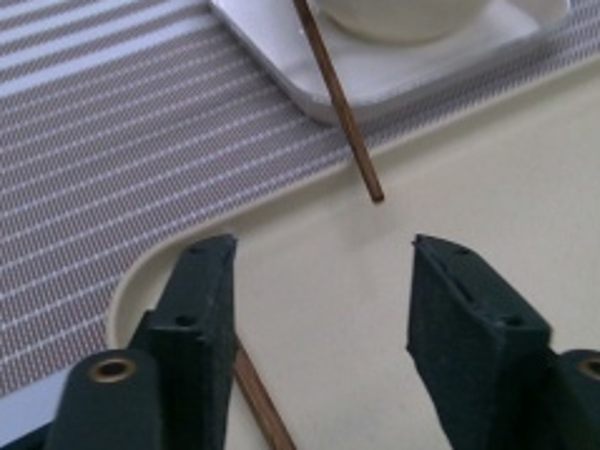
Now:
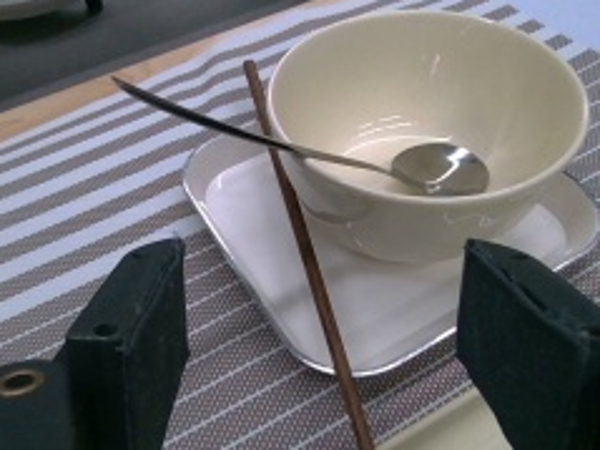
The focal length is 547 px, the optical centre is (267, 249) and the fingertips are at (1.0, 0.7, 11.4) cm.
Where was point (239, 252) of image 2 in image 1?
[250, 35]
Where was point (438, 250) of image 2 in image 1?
[423, 25]
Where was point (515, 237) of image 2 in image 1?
[494, 27]
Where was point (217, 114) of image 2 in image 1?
out of view
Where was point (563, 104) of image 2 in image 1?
out of view
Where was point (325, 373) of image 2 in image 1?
[325, 123]
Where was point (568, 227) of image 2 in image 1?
[539, 18]
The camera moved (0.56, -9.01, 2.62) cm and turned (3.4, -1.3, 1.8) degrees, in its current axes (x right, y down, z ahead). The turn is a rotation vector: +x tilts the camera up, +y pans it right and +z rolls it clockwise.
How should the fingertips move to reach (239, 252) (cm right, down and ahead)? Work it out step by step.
Same point in image 1: (250, 35)
Lens distortion: small
Corrected for the turn = (250, 35) rotated by (-3.4, 1.3, -1.8) degrees = (257, 72)
Parallax in y = 72 - 252 = -180 px
Pixels from centre = 72 - 249 = -177 px
Depth = (focal length * move down - pixels from centre * move ahead) / parallax = (547 * (-9.01) - (-177) * 2.62) / (-180) = (-4928.47 - (-463.74)) / (-180) = -4464.73 / (-180) = 24.8 cm
Right of the camera = (x - centre x) * depth / focal length = (239 - 267) * 24.8 / 547 = -1.3 cm
Down from the camera = (y - centre y) * depth / focal length = (252 - 249) * 24.8 / 547 = 0.1 cm
From the fingertips = (right, down, depth) - fingertips = (-1.3, 0.1, 24.8) - (1.0, 0.7, 11.4) = (-2.3, -0.6, 13.4) cm
Between the fingers? no
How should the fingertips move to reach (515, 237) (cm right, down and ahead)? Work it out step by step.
Same point in image 1: (494, 27)
Lens distortion: small
Corrected for the turn = (494, 27) rotated by (-3.4, 1.3, -1.8) degrees = (497, 55)
Parallax in y = 55 - 237 = -182 px
Pixels from centre = 55 - 249 = -194 px
Depth = (focal length * move down - pixels from centre * move ahead) / parallax = (547 * (-9.01) - (-194) * 2.62) / (-182) = (-4928.47 - (-508.28)) / (-182) = -4420.19 / (-182) = 24.3 cm
Right of the camera = (x - centre x) * depth / focal length = (515 - 267) * 24.3 / 547 = 11.0 cm
Down from the camera = (y - centre y) * depth / focal length = (237 - 249) * 24.3 / 547 = -0.5 cm
From the fingertips = (right, down, depth) - fingertips = (11.0, -0.5, 24.3) - (1.0, 0.7, 11.4) = (10.0, -1.2, 12.9) cm
Between the fingers? no
